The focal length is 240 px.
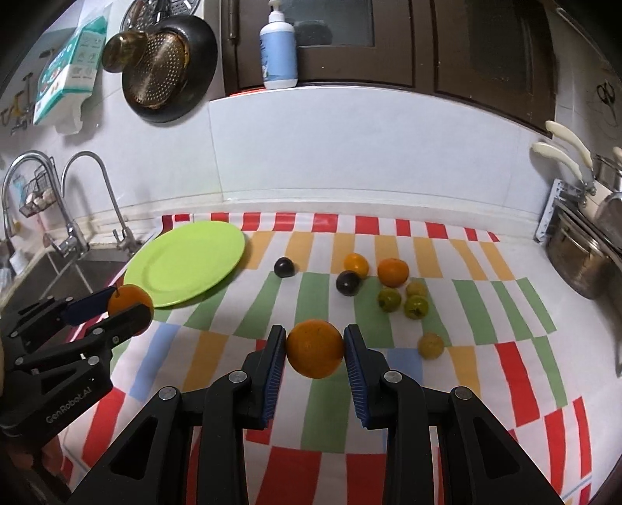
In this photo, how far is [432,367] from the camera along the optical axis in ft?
0.68

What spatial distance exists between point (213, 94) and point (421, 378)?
0.53 metres

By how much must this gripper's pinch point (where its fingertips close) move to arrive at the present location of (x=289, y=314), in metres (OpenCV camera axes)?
(-0.030, 0.019, 0.143)

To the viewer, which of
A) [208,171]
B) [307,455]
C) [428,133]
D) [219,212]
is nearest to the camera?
[307,455]

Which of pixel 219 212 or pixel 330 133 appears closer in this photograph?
pixel 330 133

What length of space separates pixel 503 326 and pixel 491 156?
31.3 cm

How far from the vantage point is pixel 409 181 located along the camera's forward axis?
0.39 metres

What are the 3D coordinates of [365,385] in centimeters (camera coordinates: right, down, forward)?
(1.6, 3.8, 7.0)

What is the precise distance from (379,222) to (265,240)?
20.4cm

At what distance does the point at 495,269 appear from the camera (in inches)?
12.54

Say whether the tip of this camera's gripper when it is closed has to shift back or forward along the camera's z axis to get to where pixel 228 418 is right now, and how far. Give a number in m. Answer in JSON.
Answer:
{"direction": "back", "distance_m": 0.077}

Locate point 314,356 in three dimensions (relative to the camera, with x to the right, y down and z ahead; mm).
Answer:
(0, 40, 103)

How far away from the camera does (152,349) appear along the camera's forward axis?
0.744ft

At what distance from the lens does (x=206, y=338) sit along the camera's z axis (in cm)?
24.5

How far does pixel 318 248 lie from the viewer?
0.38 meters

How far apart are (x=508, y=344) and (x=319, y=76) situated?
0.52 metres

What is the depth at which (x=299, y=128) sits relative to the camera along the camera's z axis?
34.9 centimetres

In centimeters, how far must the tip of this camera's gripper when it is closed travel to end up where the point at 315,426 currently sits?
10.8

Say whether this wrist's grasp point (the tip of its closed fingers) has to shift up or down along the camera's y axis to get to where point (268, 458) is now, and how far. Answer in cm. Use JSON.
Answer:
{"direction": "down", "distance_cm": 12.0}

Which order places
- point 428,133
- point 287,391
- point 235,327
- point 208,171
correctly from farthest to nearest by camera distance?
point 208,171 > point 428,133 > point 235,327 > point 287,391

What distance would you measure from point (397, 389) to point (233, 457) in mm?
51

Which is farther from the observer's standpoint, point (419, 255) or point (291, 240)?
point (291, 240)

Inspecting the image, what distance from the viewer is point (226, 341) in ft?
0.79

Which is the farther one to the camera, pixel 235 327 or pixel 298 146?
pixel 298 146

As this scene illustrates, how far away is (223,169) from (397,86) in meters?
0.37

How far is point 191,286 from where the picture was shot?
30.2 cm

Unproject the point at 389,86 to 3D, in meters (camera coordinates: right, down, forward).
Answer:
(0.137, -0.333, 0.332)
